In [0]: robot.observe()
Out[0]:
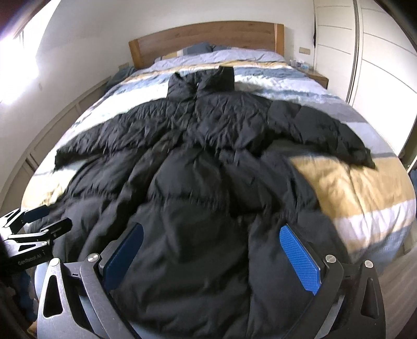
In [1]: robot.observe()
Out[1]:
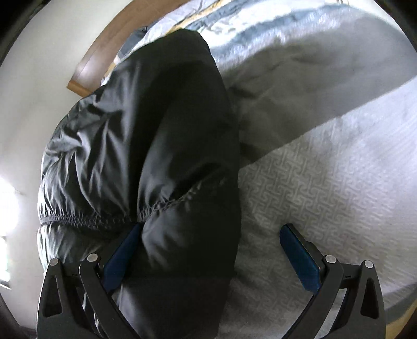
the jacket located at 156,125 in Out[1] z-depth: 0.106 meters
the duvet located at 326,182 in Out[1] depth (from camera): 0.088 meters
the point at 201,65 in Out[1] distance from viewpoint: 0.107 meters
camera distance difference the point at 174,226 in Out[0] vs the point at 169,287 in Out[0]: 0.057 meters
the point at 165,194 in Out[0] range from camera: 0.244 meters
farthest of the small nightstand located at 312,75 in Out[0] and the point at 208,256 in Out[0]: The small nightstand located at 312,75 in Out[0]
